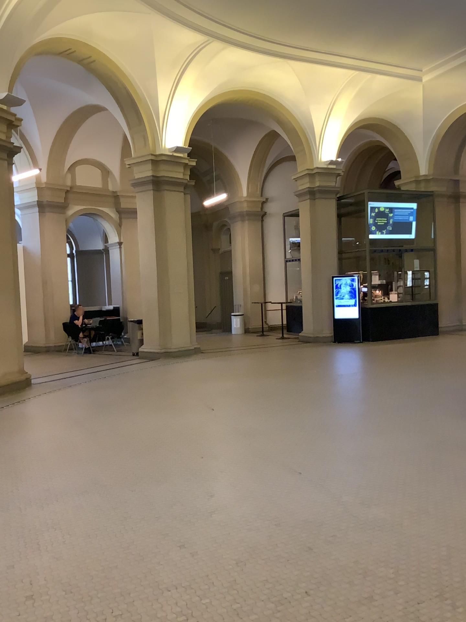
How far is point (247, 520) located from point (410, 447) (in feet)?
6.82

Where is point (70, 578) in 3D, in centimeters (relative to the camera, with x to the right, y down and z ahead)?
(-91, 154, 290)

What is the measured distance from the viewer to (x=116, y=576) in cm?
292

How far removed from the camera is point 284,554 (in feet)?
10.1

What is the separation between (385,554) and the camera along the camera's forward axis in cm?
302

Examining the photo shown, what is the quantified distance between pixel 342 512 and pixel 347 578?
80 cm

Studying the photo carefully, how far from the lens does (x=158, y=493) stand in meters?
4.02

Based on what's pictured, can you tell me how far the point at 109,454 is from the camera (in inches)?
196

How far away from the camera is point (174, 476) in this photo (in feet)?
14.3

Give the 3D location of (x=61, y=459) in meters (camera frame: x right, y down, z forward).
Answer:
(-1.62, 1.47, 4.88)

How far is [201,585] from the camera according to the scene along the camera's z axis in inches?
111

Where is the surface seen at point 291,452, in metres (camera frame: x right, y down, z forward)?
(0.56, 1.40, 4.90)

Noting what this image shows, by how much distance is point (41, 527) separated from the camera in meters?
3.52

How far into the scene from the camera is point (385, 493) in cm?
388
